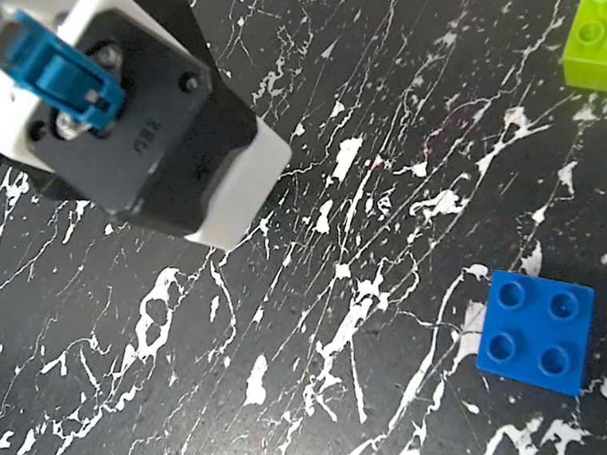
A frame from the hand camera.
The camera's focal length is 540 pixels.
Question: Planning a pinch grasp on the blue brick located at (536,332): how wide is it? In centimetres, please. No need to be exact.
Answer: Approximately 3 centimetres.

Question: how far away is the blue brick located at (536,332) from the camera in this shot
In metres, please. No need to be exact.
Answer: Approximately 0.17 metres.

